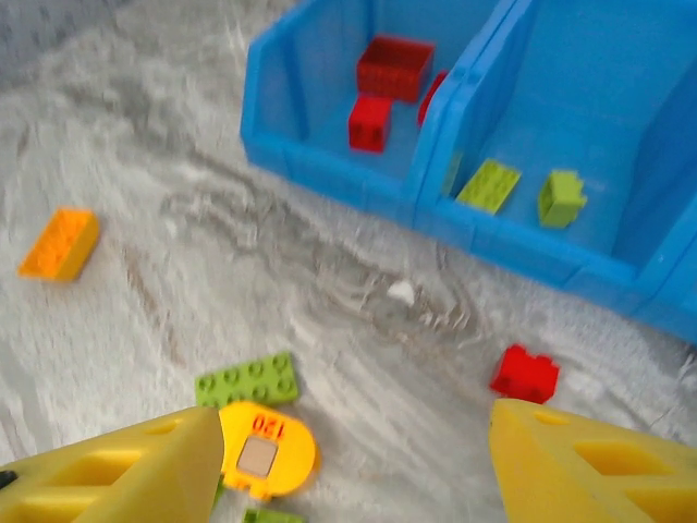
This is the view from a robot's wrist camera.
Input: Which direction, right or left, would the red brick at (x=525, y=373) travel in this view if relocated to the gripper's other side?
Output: left
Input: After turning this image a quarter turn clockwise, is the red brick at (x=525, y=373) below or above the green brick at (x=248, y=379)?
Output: below
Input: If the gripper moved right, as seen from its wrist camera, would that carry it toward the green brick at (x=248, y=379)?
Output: no
